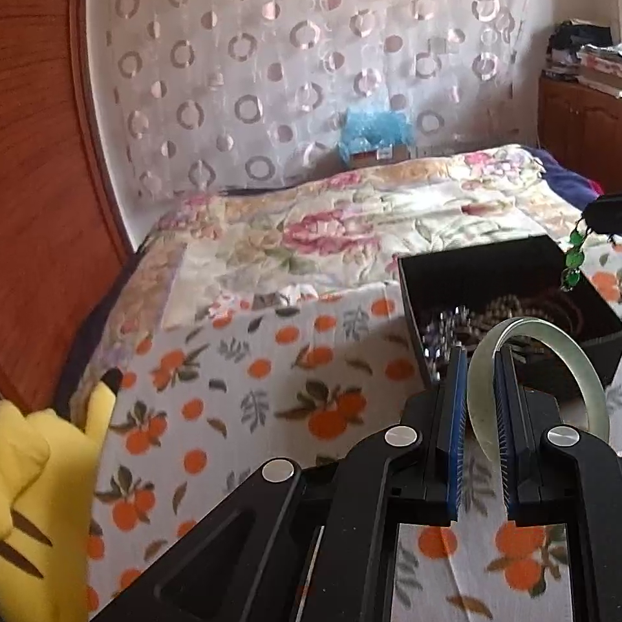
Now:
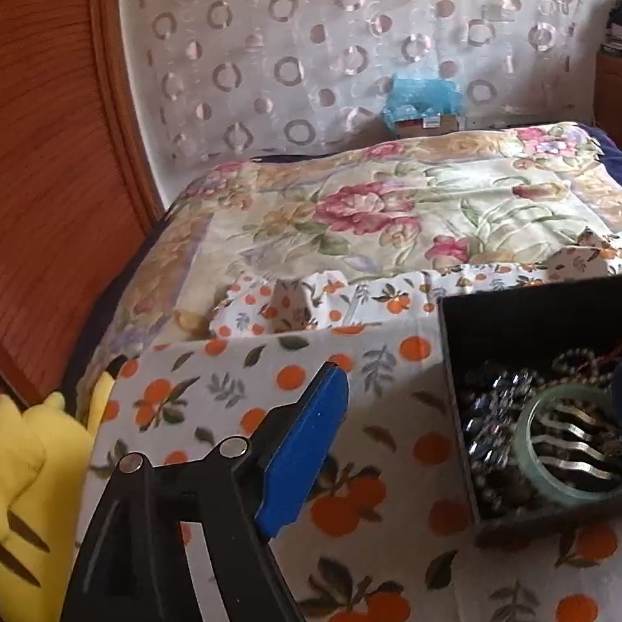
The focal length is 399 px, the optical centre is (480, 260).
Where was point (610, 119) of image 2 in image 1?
[553, 140]
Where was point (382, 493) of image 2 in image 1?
[363, 403]
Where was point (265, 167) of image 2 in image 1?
[232, 200]
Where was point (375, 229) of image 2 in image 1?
[339, 250]
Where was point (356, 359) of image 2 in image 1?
[338, 318]
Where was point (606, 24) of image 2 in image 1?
[546, 49]
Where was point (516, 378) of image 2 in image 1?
[456, 310]
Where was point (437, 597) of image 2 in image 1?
hidden
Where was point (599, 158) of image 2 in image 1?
[541, 176]
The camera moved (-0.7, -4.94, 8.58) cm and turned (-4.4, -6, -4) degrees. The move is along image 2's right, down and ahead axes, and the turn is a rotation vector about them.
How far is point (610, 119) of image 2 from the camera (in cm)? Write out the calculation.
In image 1: (553, 140)
Lens distortion: too large to triangulate
Depth by eye ≈ 198.3 cm
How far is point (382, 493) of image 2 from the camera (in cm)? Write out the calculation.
In image 1: (363, 403)
Lens distortion: too large to triangulate
Depth by eye ≈ 17.9 cm
